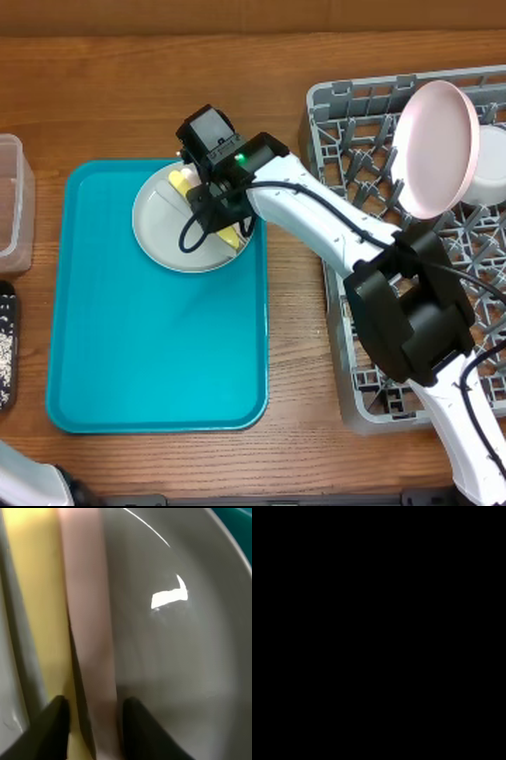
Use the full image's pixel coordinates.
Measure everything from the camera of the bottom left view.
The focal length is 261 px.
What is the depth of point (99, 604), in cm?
9.2
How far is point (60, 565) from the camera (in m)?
0.089
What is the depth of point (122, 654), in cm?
9.7
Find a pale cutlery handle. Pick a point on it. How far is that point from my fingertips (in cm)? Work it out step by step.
Where the fingertips would meet: pixel (94, 710), depth ≈ 9.5 cm
Pale cutlery handle: pixel (82, 592), depth ≈ 9.0 cm
Ahead = object depth - fingertip depth = 9.0 - 9.5 = -0.5 cm
Right of the fingertips ≈ -0.4 cm
Down from the fingertips ≈ -4.3 cm
Distance = √(ahead² + right² + down²) = √((-0.5)² + (-0.4)² + (-4.3)²) = 4.3 cm
